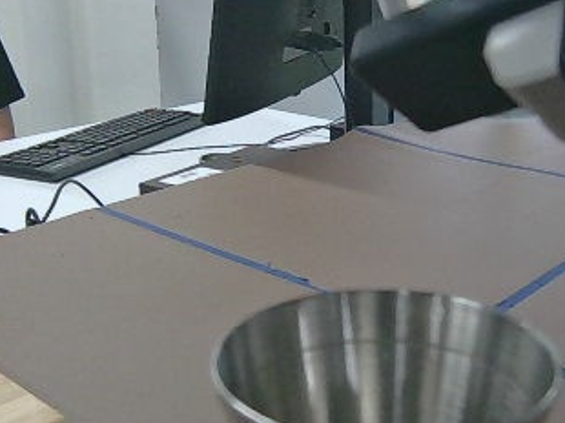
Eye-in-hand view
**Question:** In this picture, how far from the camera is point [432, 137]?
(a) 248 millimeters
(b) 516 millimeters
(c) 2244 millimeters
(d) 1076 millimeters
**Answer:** d

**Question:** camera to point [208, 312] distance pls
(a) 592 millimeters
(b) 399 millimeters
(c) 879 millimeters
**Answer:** a

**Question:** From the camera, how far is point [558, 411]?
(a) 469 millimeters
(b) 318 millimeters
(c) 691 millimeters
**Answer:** a

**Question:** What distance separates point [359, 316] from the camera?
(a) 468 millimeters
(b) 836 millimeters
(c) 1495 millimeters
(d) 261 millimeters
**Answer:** d

